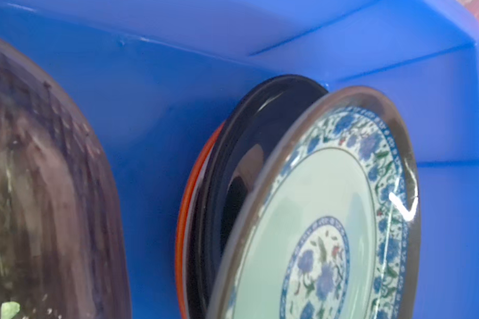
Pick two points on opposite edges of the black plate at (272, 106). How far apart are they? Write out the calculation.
True span ≈ 10.0 cm
Edge pixels: (186, 277), (292, 75)
Span in the image = √((292 - 186)² + (277 - 75)²) = 228 px
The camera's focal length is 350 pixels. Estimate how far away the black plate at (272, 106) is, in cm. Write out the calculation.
Depth = focal length · true span / span in the image = 350 · 10.0 / 228 = 15.4 cm
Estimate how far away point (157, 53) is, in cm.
17.0
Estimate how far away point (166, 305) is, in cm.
16.7
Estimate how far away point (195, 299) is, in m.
0.13
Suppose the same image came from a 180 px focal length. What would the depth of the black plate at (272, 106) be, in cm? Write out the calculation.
Depth = focal length · true span / span in the image = 180 · 10.0 / 228 = 7.9 cm
